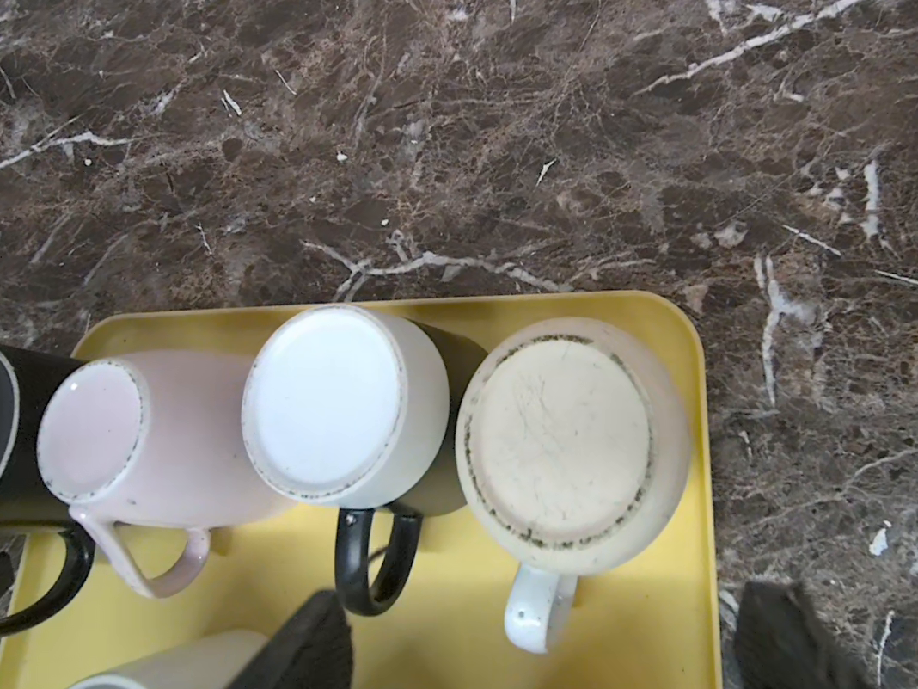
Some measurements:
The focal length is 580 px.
Vertical direction in the photo, the pale pink mug at pixel <142, 458> to the yellow tray at pixel <635, 652>: down.
The yellow tray at pixel <635, 652>, as compared with the pale pink mug at pixel <142, 458>, is found further to the right in the image.
The side of the image the cream mug at pixel <572, 427> must move toward to reach the pale pink mug at pixel <142, 458> is the left.
the on-screen vertical direction for getting the yellow tray at pixel <635, 652> to the cream mug at pixel <572, 427> is up
